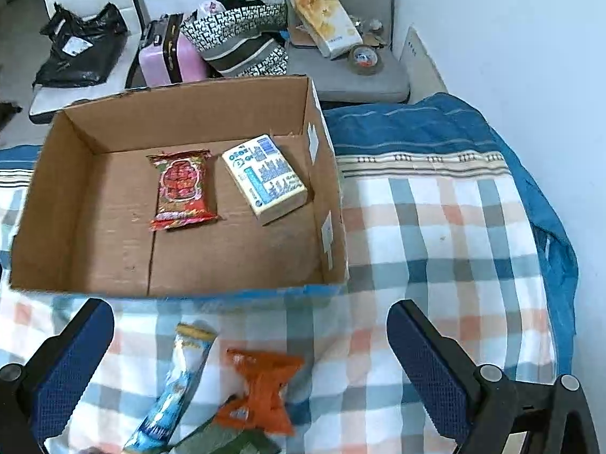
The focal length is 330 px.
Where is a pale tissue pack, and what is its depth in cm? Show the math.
Location: (265, 178)
Edges: (245, 142), (287, 213)
Size in the image = sqrt((287 - 245)^2 + (213 - 142)^2) = 82 px
Actual size ≈ 9.8 cm
Depth = focal length * actual size / size in the image = 330 * 9.8 / 82 = 39.4 cm
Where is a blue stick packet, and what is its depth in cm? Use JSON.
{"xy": [174, 390], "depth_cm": 29.7}
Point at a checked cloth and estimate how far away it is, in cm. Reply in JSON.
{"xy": [439, 245], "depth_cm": 35.2}
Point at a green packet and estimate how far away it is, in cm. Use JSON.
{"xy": [219, 451], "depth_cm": 25.7}
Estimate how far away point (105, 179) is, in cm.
43.9
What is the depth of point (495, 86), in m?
0.512
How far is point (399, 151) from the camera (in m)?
0.417
